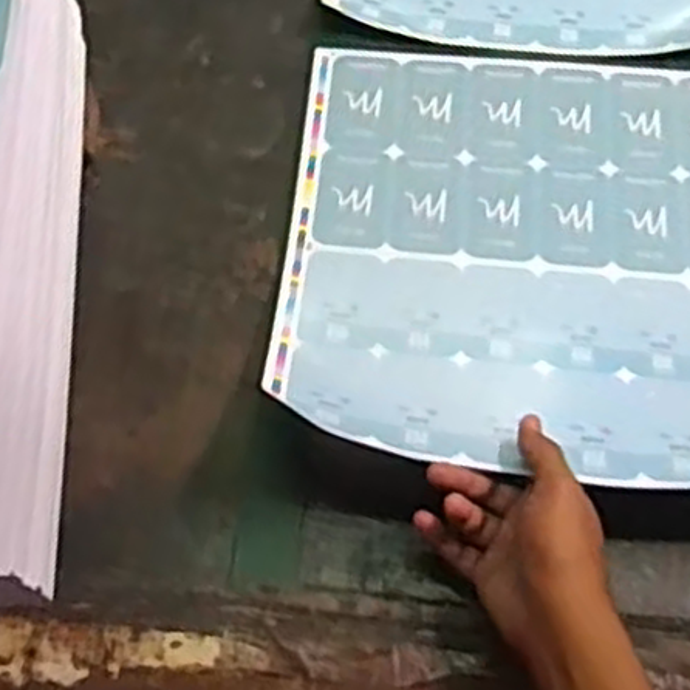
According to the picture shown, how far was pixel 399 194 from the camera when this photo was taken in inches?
31.66

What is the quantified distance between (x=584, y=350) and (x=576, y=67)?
268mm

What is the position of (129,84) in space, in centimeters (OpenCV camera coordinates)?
(-16.7, -20.1, 84.2)

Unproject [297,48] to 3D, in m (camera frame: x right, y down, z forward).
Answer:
(-0.038, -0.239, 0.877)

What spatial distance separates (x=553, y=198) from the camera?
802 mm

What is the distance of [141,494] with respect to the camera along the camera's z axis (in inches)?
26.87

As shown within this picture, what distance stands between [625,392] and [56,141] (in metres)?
0.38

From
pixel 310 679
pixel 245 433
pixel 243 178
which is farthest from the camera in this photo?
pixel 243 178

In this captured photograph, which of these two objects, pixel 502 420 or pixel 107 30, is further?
pixel 107 30

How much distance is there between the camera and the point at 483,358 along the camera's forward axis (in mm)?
705

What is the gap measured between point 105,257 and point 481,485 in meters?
0.32

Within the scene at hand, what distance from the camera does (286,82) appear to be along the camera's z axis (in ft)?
2.81

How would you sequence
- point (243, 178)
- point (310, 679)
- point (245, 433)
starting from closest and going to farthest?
1. point (310, 679)
2. point (245, 433)
3. point (243, 178)

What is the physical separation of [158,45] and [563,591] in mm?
552

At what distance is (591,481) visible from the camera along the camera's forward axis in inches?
24.76

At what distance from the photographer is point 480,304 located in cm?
74.1

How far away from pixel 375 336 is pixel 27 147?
26.6cm

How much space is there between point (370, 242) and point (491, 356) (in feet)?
0.44

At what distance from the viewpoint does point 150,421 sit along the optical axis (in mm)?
710

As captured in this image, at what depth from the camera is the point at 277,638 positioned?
24.53 inches

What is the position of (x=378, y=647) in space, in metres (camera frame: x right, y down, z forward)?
(0.019, 0.176, 0.617)

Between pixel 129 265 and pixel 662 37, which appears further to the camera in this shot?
pixel 662 37

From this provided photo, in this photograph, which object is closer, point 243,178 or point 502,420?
point 502,420
